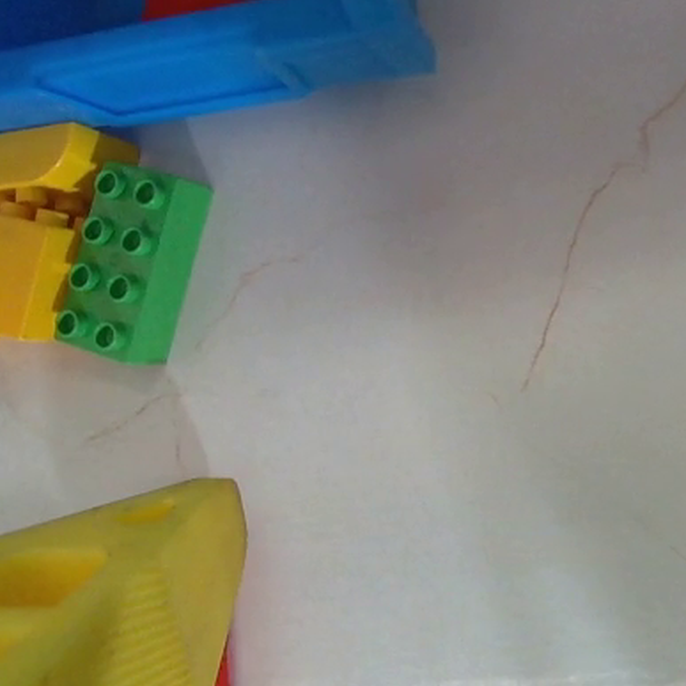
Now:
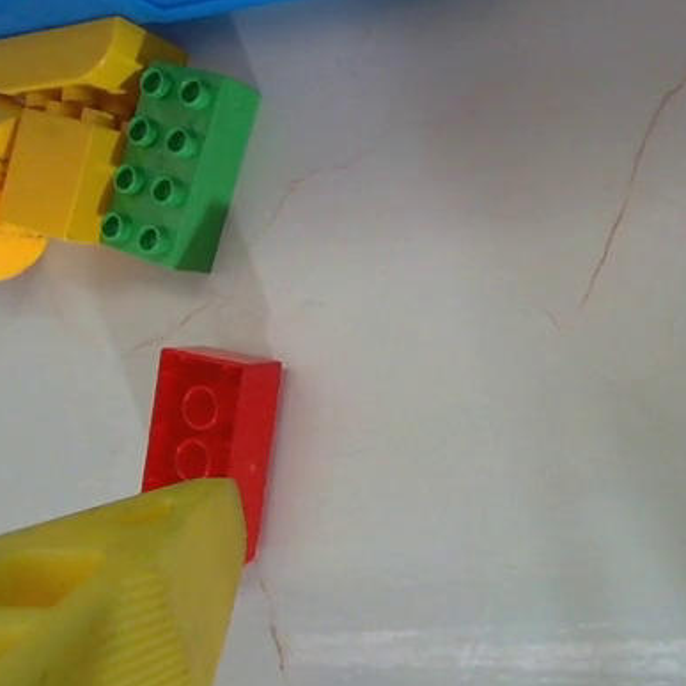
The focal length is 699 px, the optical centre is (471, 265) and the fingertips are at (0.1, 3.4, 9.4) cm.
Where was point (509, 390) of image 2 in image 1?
[457, 471]
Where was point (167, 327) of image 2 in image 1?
[123, 417]
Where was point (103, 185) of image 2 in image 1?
[58, 283]
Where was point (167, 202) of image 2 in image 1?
[124, 300]
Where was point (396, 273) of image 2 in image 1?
[347, 361]
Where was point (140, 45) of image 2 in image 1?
[95, 146]
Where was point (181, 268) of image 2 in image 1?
[137, 362]
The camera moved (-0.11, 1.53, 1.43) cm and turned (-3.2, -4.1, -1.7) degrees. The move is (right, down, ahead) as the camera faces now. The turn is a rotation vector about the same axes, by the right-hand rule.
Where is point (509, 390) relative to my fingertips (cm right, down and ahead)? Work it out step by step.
Same point in image 1: (457, 471)
Lens distortion: small
Without the rotation = (457, 471) rotated by (3.2, 4.1, 1.7) degrees = (501, 430)
Disparity in y = 430 - 390 = 40 px
Pixels from centre = 430 - 265 = 165 px
Depth = (focal length * move down - pixels from centre * move ahead) / disparity = (699 * 1.53 - 165 * 1.43) / 40 = (1069.47 - 235.95) / 40 = 833.52 / 40 = 20.8 cm
Right of the camera = (x - centre x) * depth / focal length = (509 - 471) * 20.8 / 699 = 1.1 cm
Down from the camera = (y - centre y) * depth / focal length = (390 - 265) * 20.8 / 699 = 3.7 cm
Offset = (right, down, depth) - fingertips = (1.1, 3.7, 20.8) - (0.1, 3.4, 9.4) = (1.0, 0.3, 11.4) cm
Between the fingers? no
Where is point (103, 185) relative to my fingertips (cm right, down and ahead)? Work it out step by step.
Same point in image 1: (58, 283)
Lens distortion: small
Without the rotation = (58, 283) rotated by (3.2, 4.1, 1.7) degrees = (123, 233)
Disparity in y = 233 - 185 = 48 px
Pixels from centre = 233 - 265 = -32 px
Depth = (focal length * move down - pixels from centre * move ahead) / disparity = (699 * 1.53 - (-32) * 1.43) / 48 = (1069.47 - (-45.76)) / 48 = 1115.23 / 48 = 23.2 cm
Right of the camera = (x - centre x) * depth / focal length = (103 - 471) * 23.2 / 699 = -12.2 cm
Down from the camera = (y - centre y) * depth / focal length = (185 - 265) * 23.2 / 699 = -2.7 cm
Offset = (right, down, depth) - fingertips = (-12.2, -2.7, 23.2) - (0.1, 3.4, 9.4) = (-12.3, -6.1, 13.8) cm
Between the fingers? no
